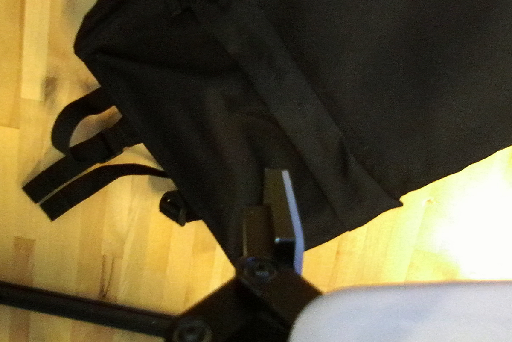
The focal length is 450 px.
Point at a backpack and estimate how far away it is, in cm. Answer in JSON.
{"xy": [345, 48], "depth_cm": 37.8}
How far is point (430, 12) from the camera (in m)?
0.37
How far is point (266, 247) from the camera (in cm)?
11.5
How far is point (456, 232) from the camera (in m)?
0.51
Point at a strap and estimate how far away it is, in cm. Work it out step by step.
Pixel: (95, 180)
Endpoints: (40, 206), (148, 166)
Apparent size = √((148 - 40)² + (206 - 166)²) = 115 px
Real size ≈ 13.8 cm
Distance = focal length × real size / apparent size = 450 × 13.8 / 115 = 54.0 cm
